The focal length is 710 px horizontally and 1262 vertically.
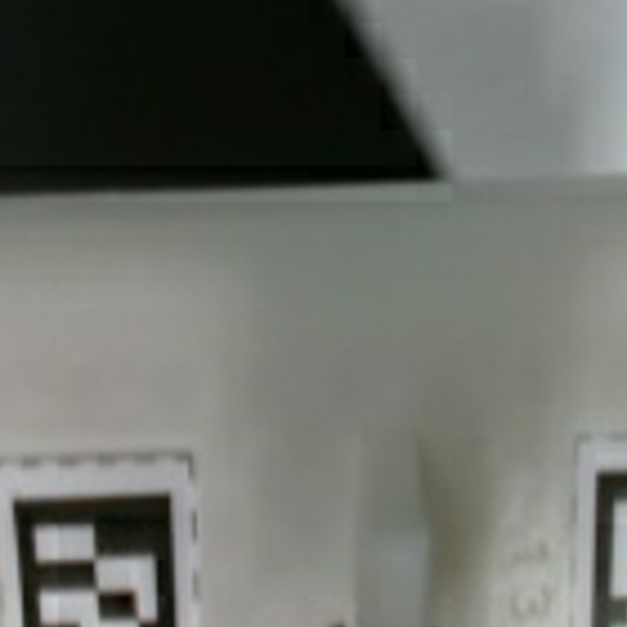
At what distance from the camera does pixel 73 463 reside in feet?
0.28

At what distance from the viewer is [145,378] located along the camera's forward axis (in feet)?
0.27

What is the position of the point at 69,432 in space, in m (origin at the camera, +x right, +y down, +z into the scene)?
(-0.028, 0.008, 0.084)

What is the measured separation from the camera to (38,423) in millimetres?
84

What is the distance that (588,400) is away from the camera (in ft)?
0.26

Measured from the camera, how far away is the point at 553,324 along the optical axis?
0.258ft

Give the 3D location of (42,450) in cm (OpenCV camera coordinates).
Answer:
(-3.2, 0.9, 8.4)

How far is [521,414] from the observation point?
80mm

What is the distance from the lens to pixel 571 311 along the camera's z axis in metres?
0.08

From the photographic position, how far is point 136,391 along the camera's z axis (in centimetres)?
8.3

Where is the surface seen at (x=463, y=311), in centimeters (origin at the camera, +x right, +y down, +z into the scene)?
(1.7, 0.0, 7.9)

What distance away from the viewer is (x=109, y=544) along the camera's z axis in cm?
8.6
